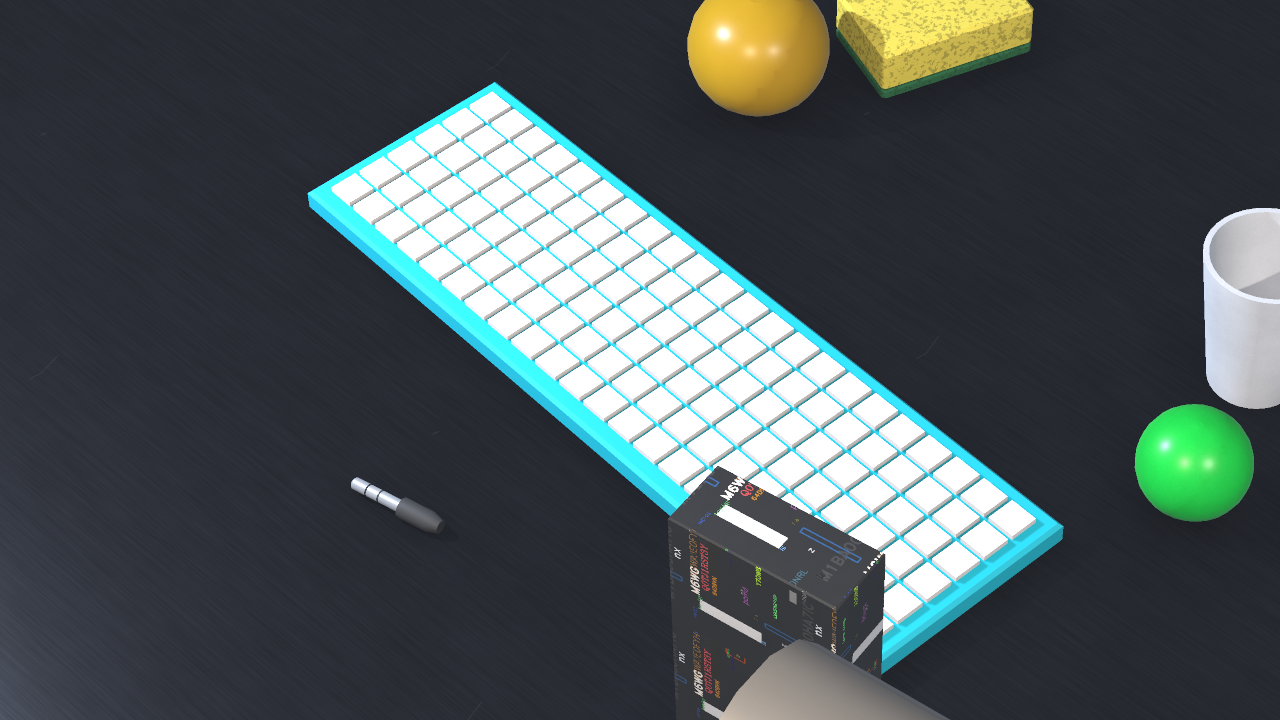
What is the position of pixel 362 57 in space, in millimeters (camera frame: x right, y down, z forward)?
(-157, -171, 1787)

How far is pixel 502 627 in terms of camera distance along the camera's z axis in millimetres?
1506

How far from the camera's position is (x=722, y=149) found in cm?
172.6

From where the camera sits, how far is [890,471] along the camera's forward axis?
154.2 cm

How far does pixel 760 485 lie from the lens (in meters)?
1.539

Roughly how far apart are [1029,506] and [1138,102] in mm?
312

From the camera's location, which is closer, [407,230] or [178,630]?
[178,630]

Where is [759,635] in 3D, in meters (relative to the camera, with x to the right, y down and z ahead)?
(0.050, 0.115, 1.319)

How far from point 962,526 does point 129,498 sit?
41.2 cm

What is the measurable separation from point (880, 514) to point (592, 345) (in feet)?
0.597

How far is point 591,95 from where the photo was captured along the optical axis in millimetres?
1759

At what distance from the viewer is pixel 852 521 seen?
4.991ft

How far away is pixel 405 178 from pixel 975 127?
0.313 metres

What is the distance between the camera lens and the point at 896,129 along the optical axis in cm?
173.2

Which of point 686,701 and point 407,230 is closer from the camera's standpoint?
point 686,701

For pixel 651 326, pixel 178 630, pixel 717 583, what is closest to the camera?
pixel 717 583

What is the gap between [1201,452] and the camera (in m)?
1.496
